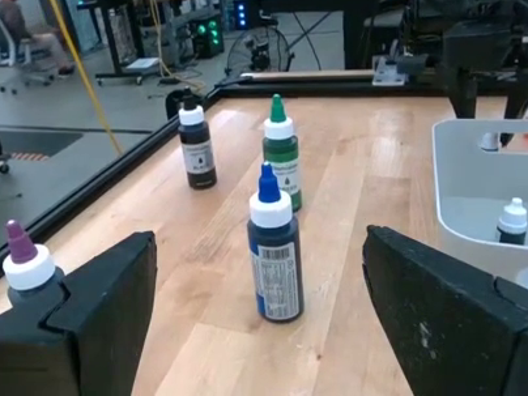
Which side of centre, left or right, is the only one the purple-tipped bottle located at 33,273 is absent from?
right

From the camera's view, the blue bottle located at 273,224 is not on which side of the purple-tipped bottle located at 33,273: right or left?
left

